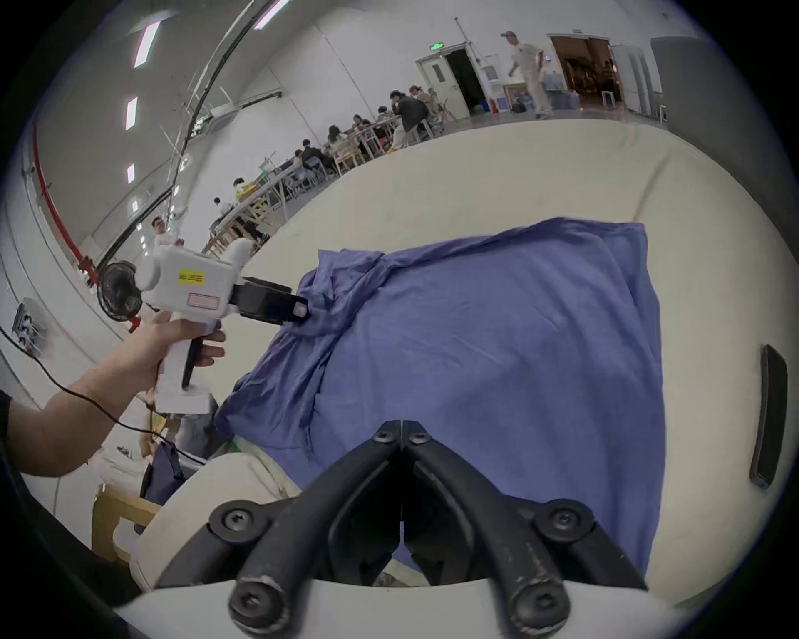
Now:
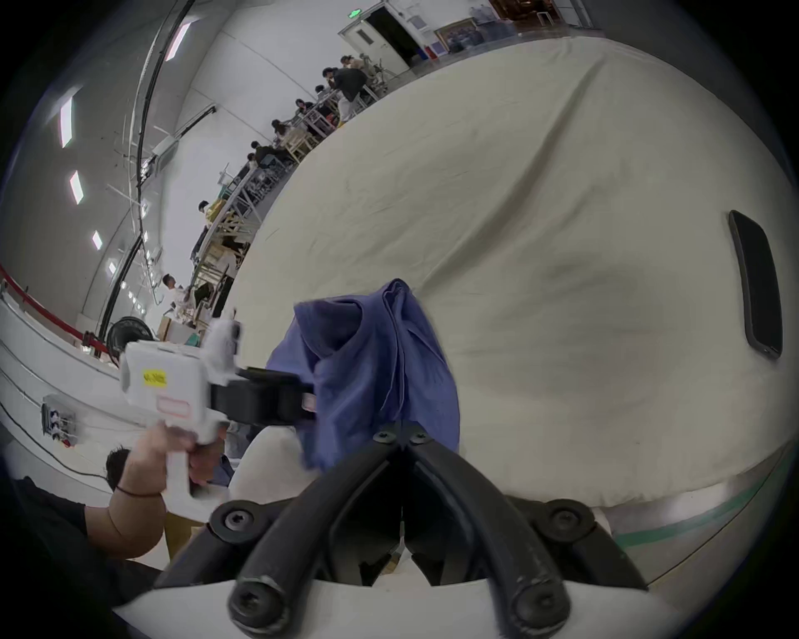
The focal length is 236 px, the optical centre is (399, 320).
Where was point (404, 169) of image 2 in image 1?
[455, 217]
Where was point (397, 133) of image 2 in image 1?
[452, 176]
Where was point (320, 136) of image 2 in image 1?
[368, 156]
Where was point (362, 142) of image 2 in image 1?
[413, 174]
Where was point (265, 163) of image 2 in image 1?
[309, 164]
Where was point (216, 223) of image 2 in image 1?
[244, 204]
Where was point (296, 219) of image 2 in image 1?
[322, 230]
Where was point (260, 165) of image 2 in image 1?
[304, 164]
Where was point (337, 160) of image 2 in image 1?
[382, 184]
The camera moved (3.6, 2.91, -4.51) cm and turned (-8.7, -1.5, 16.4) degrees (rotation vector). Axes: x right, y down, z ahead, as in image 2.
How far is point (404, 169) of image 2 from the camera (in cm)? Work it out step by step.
Match in image 1: (455, 217)
Lens distortion: too large to triangulate
Estimated depth ≈ 39.9 cm
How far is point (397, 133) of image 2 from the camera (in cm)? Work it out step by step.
Match in image 1: (452, 176)
Lens distortion: too large to triangulate
Estimated depth ≈ 50.8 cm
